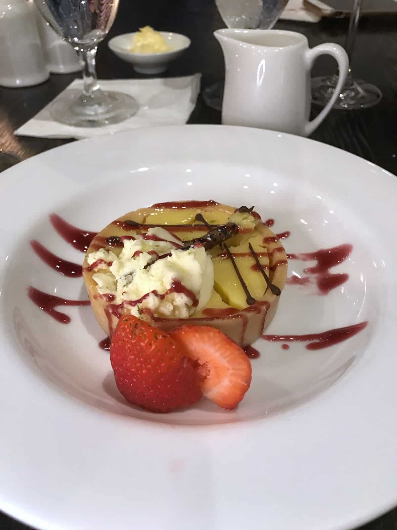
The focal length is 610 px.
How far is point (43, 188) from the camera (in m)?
0.37
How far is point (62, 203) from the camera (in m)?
0.37
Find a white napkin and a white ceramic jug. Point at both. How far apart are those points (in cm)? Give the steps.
White napkin: pixel (147, 96), depth ~ 49.8 cm
White ceramic jug: pixel (273, 79), depth ~ 38.8 cm
Gap across the image ~ 9.1 cm
Depth gap = 49.8 - 38.8 = 11.0 cm
Straight-line distance = sqrt(gap across the image**2 + depth gap**2) = sqrt(9.1**2 + 11.0**2) = 14.3 cm
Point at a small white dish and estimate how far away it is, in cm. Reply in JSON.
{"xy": [149, 59], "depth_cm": 52.6}
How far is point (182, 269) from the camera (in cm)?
30.2
